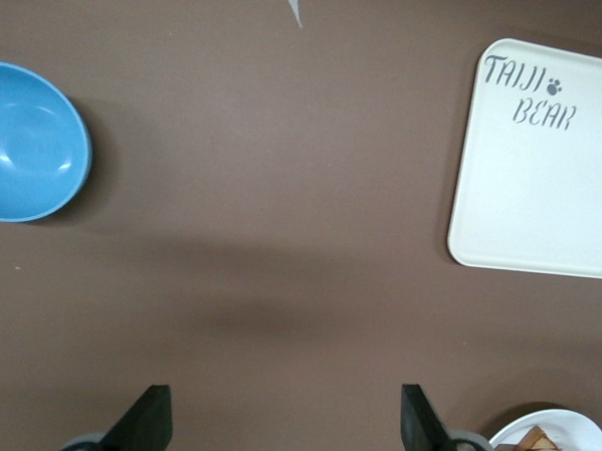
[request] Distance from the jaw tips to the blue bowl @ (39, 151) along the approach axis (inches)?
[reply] 8.8 inches.
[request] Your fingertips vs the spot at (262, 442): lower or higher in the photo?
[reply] Higher.
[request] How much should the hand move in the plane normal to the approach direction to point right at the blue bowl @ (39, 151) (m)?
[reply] Left by 0.255 metres and up by 0.135 metres.
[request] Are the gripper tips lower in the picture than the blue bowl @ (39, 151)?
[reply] Yes.
